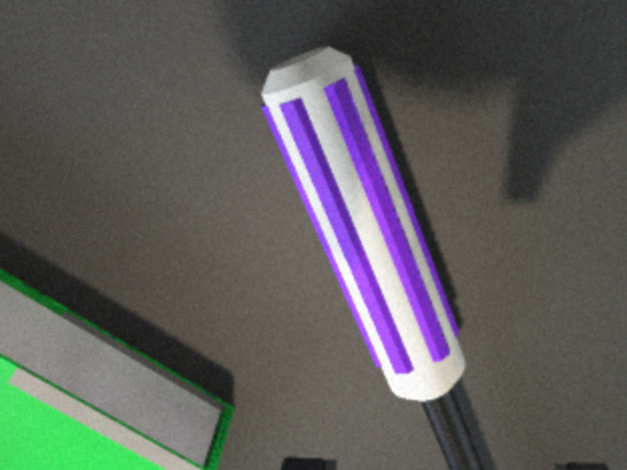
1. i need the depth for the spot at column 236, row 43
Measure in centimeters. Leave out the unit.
13
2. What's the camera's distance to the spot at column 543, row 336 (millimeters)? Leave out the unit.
153
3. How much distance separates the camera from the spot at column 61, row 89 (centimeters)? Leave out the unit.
14
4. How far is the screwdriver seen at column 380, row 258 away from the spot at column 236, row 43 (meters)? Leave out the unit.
0.05
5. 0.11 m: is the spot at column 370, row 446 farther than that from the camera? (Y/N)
Y
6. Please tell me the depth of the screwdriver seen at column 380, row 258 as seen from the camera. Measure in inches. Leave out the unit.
5
